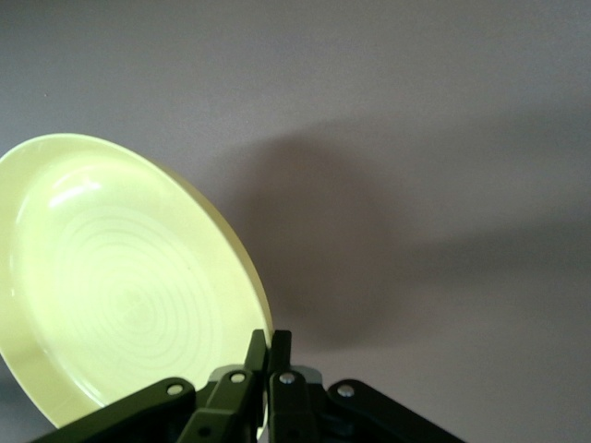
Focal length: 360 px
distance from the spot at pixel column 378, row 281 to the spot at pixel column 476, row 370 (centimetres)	10.8
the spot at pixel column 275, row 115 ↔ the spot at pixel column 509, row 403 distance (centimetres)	29.7
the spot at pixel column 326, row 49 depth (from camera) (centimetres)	25.5
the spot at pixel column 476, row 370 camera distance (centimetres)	28.6
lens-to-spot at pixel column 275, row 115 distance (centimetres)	27.8
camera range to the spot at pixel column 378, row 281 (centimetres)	29.0
